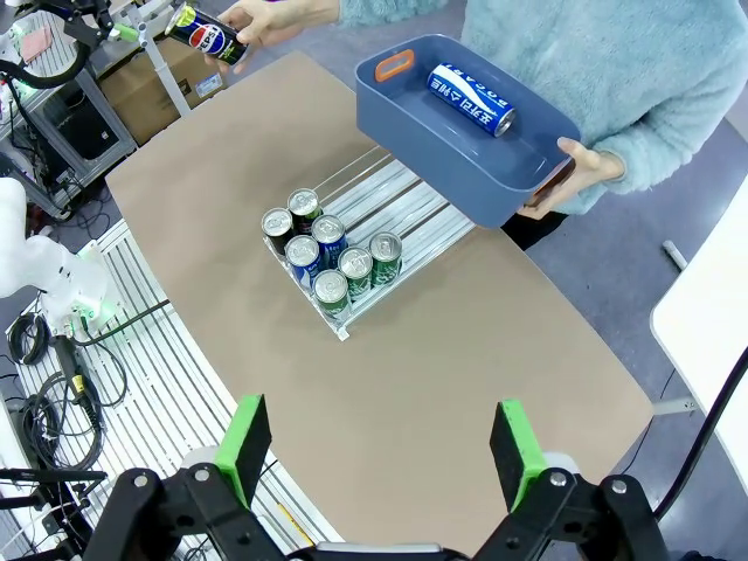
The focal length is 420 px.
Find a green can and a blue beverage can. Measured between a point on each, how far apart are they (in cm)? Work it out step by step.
Green can: pixel (386, 246), depth ~ 63.8 cm
Blue beverage can: pixel (302, 250), depth ~ 63.4 cm
Gap across the image ~ 12.8 cm
Depth gap = 63.8 - 63.4 = 0.4 cm
Straight-line distance = sqrt(gap across the image**2 + depth gap**2) = sqrt(12.8**2 + 0.4**2) = 12.8 cm
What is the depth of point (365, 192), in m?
0.821
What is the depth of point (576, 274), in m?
1.739
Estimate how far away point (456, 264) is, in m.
0.775
